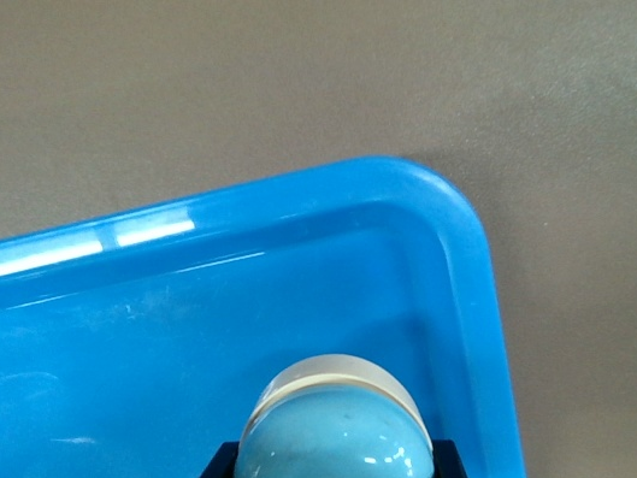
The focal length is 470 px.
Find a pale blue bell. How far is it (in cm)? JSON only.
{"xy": [335, 465], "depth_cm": 11.8}
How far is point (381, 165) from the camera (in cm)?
14.2
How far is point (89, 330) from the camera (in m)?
0.190
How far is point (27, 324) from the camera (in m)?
0.190
